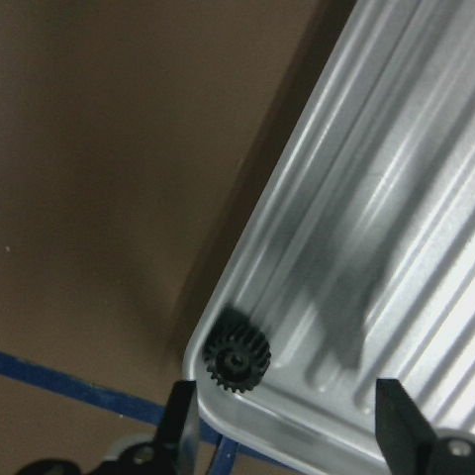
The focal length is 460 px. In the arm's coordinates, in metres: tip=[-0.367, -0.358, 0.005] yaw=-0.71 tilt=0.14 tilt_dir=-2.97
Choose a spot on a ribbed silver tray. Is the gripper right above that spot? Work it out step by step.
Ribbed silver tray: at (428, 228)
Spot straight below the gripper: (285, 384)
Offset right in the picture ~ 0.047 m
Offset up in the picture ~ 0.060 m
Picture right, in the arm's axes = (cos(yaw), sin(yaw)) = (cos(-0.71), sin(-0.71)) = (0.758, -0.652)
Picture up, in the arm's axes = (-sin(yaw), cos(yaw)) = (0.652, 0.758)
Move = offset right * picture right + offset up * picture up = 0.047 * (0.758, -0.652) + 0.060 * (0.652, 0.758) = (0.075, 0.015) m
Target = tip + move = (-0.367, -0.358) + (0.075, 0.015) = (-0.292, -0.343) m
Length of the move = sqrt(0.075**2 + 0.015**2) = 0.076 m
Lined up (within 0.02 m)? 0.076 >= 0.02, so no
